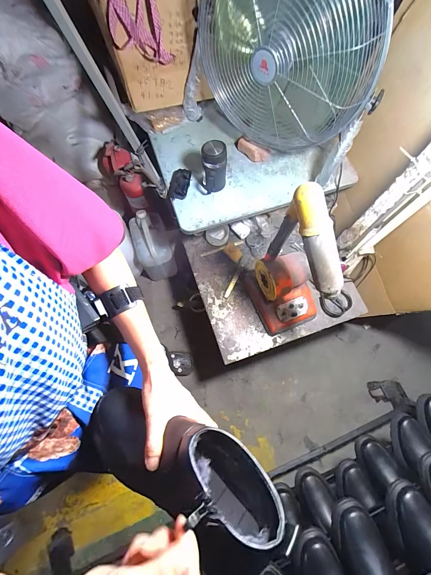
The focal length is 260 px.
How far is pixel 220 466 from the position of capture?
0.985ft

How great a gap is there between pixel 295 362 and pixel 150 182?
0.990 meters

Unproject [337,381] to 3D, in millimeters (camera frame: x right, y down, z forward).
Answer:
(575, 441, 1197)

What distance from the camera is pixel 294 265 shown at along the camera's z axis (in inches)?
30.80

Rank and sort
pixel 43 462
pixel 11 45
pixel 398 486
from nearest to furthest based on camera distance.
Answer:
1. pixel 43 462
2. pixel 398 486
3. pixel 11 45

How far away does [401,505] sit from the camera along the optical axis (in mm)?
564

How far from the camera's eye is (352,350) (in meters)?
1.246

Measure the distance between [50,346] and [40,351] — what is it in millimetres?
11

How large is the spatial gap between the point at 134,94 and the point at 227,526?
1.027 m

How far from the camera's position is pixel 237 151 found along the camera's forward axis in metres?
0.910

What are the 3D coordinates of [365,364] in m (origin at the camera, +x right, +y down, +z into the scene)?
(0.715, 0.366, 1.210)

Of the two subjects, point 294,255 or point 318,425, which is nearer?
point 294,255

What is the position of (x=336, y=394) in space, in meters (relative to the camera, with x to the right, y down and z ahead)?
(0.559, 0.488, 1.171)

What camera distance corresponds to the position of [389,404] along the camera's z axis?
1.114 meters

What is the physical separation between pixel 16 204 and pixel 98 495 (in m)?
1.288

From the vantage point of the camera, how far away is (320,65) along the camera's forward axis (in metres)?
0.620

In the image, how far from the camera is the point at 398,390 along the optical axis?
1.071m

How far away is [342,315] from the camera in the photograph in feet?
2.915

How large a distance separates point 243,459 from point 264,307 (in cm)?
61.5

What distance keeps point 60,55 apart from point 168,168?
2.110ft

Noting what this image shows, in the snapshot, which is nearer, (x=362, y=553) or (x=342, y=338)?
(x=362, y=553)

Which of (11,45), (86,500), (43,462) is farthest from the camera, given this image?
(86,500)
